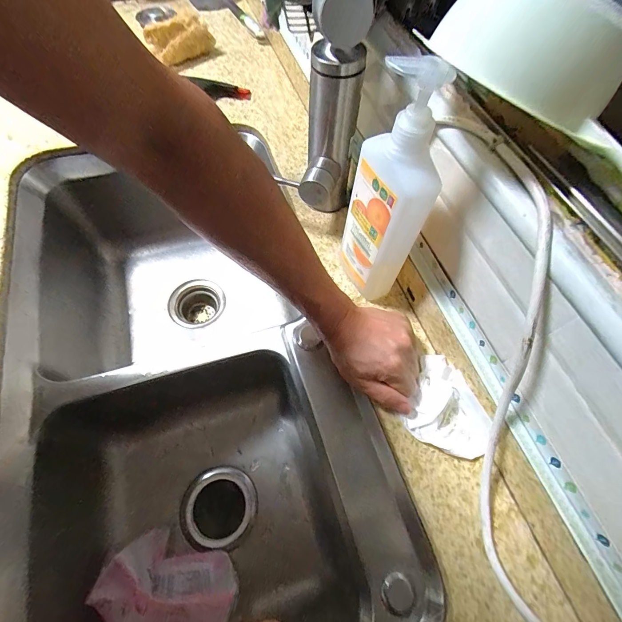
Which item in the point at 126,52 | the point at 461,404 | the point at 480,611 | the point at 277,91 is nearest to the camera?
the point at 126,52

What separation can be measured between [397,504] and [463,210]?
297 mm

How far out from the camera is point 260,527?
46.7 cm

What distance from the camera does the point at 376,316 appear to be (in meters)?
0.37

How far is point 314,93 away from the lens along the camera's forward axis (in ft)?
1.17

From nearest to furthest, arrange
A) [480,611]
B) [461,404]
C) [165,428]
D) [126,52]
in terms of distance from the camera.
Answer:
1. [126,52]
2. [480,611]
3. [461,404]
4. [165,428]

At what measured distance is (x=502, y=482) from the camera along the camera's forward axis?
0.33 metres

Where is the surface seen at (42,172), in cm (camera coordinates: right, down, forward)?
(-41.4, -21.4, 51.3)

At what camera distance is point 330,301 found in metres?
0.34

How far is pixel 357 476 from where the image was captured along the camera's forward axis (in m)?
0.36

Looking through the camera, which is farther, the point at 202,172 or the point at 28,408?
the point at 28,408

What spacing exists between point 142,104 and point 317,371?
310mm

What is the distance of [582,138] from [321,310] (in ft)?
0.76

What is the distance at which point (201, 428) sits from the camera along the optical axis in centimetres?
51.9

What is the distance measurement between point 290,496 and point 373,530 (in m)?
0.18

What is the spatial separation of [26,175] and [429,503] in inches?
27.14

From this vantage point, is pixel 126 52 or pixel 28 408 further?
pixel 28 408

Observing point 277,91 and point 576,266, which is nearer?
point 576,266

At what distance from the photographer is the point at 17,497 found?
33.7 cm

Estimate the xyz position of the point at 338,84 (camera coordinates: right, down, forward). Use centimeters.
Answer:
(2.8, -23.1, 33.9)

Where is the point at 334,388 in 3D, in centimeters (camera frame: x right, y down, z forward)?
(2.9, 9.4, 40.2)

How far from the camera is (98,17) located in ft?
0.61

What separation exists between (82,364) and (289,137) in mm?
506
